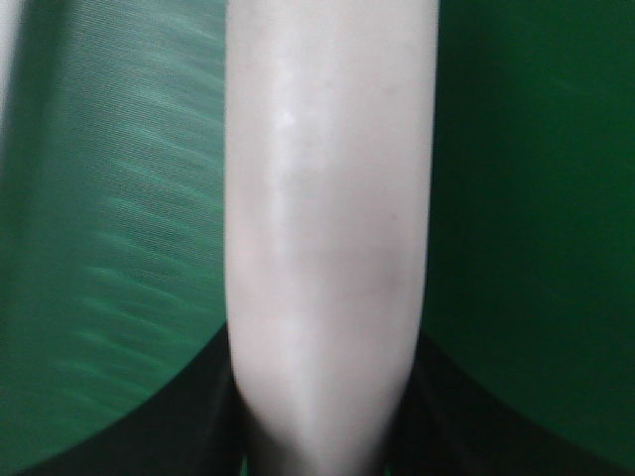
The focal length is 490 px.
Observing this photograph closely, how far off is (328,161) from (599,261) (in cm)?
23.2

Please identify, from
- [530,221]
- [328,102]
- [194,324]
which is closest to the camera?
[328,102]

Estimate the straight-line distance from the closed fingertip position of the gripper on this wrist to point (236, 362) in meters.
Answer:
0.034

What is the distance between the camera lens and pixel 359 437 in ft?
0.217

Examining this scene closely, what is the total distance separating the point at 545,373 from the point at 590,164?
0.373 feet

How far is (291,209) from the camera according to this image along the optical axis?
0.266ft

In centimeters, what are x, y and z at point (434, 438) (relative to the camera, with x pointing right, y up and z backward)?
(1.6, -2.9, -6.6)

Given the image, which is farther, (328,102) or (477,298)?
(477,298)

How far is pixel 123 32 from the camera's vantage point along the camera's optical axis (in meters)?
0.260

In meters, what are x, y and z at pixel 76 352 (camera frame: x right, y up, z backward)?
(-0.139, -0.076, -0.285)

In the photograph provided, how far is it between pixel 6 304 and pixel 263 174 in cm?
27.0

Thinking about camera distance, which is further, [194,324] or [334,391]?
[194,324]

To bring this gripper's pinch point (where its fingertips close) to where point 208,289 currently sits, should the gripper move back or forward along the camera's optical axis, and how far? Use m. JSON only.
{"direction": "forward", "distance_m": 0.156}

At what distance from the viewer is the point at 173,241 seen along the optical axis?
27.4 cm

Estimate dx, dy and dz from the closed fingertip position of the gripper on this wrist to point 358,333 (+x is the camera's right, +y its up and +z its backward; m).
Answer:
(0.007, 0.011, 0.038)

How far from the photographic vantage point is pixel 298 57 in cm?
7.8

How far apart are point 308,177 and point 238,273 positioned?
23 millimetres

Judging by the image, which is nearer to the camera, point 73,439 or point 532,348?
point 532,348

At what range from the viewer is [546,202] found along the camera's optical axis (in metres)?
0.255

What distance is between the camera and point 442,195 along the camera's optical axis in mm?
260

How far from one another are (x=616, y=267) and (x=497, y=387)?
0.089 metres

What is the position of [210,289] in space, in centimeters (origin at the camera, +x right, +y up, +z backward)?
(-6.0, -3.8, -27.6)

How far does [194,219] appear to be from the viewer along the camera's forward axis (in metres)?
0.271

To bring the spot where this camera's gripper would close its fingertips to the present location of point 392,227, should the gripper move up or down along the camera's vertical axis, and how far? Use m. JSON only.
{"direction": "up", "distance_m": 0.029}

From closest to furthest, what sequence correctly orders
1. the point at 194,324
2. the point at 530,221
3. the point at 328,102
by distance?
the point at 328,102
the point at 530,221
the point at 194,324

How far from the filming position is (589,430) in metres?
0.271
